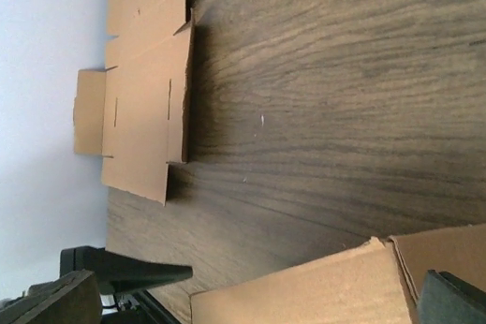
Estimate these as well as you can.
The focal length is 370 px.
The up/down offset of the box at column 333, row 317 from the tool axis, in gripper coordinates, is 56 mm down.
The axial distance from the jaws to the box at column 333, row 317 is 42 mm.
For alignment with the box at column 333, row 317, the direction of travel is right.
